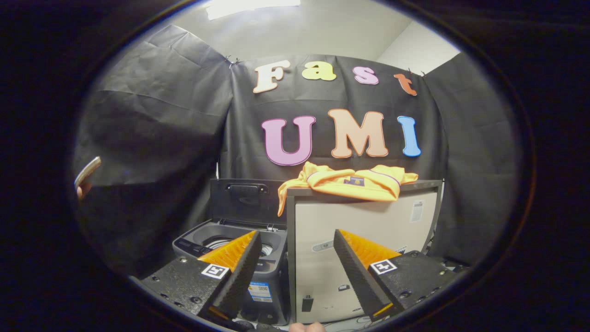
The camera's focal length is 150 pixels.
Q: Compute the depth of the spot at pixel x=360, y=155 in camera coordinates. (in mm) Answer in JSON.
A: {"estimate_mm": 732}
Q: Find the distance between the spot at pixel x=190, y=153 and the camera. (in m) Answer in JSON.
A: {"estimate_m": 0.559}
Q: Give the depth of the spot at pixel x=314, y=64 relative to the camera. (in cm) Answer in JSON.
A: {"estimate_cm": 76.9}
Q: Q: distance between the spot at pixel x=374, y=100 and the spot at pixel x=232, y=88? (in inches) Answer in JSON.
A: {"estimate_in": 35.6}
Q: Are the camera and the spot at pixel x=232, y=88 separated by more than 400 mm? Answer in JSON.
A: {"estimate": true}
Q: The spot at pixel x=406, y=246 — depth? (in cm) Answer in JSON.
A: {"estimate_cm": 24.7}
